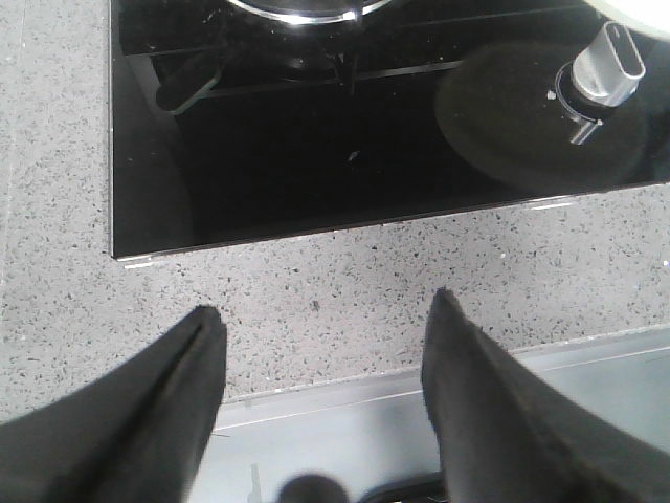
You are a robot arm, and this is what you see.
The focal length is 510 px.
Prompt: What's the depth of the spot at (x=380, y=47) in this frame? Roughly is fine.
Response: 351 millimeters

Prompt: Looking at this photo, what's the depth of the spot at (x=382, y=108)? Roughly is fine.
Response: 332 millimeters

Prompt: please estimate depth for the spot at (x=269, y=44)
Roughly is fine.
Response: 348 millimeters

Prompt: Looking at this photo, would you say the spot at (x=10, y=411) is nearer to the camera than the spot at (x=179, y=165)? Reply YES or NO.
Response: YES

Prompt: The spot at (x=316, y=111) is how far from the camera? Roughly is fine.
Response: 329 millimeters

